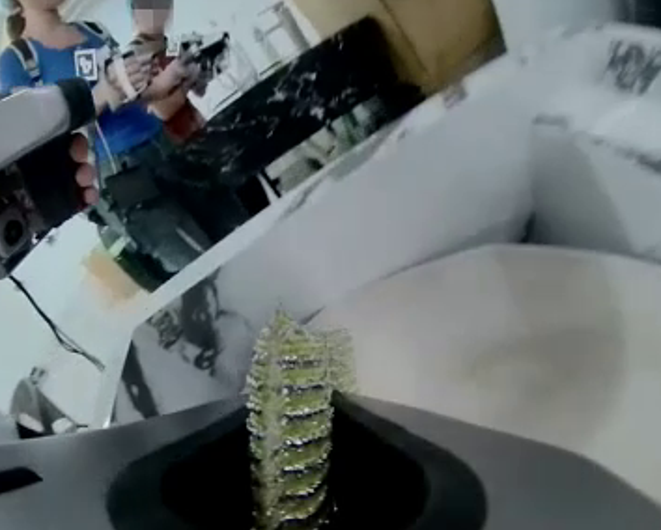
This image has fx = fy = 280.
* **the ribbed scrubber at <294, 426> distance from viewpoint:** 7.7 cm.
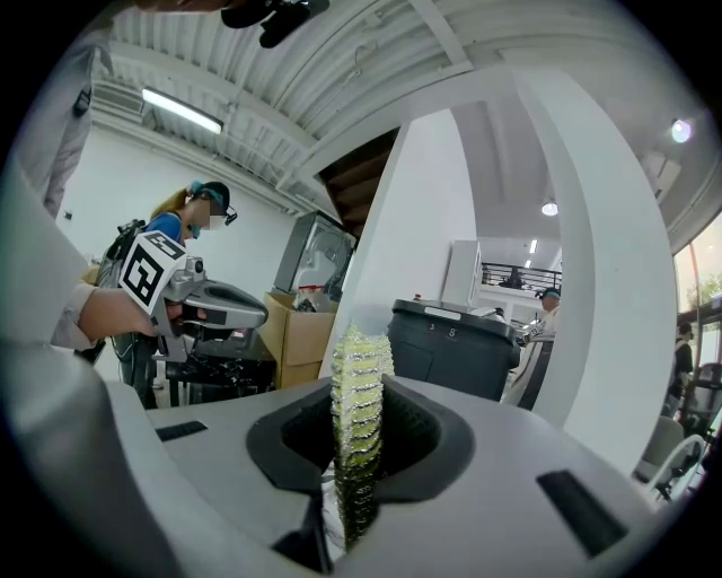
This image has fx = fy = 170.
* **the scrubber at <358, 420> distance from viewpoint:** 7.1 cm.
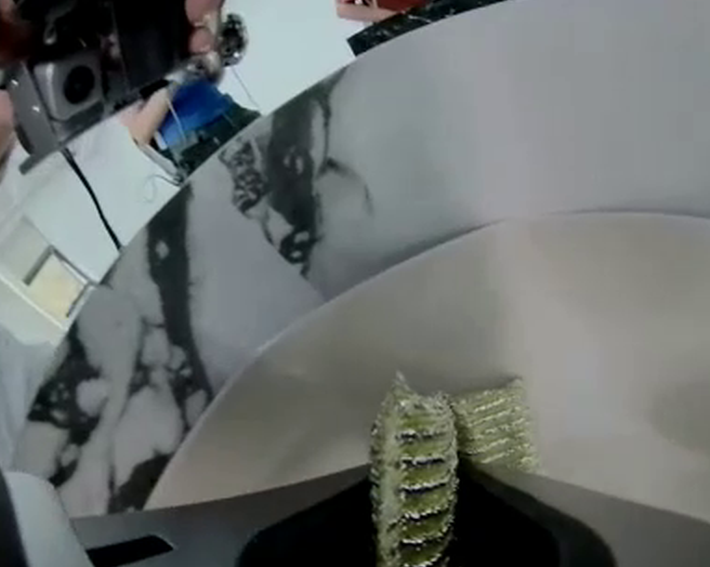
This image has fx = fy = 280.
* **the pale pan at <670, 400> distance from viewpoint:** 7.2 cm.
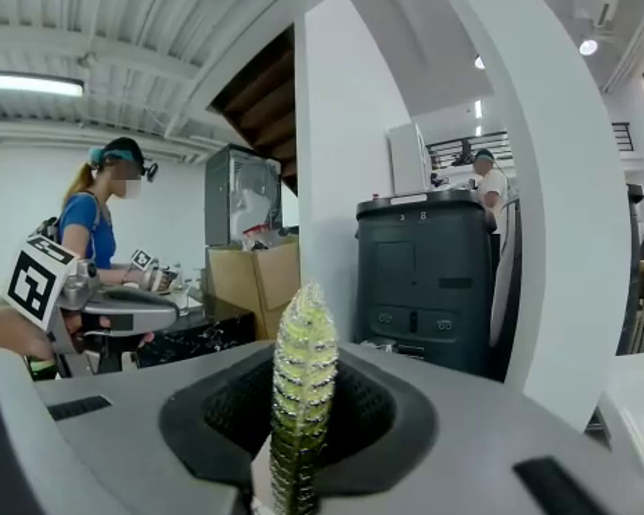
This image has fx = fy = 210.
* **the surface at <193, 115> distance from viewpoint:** 192.3 cm.
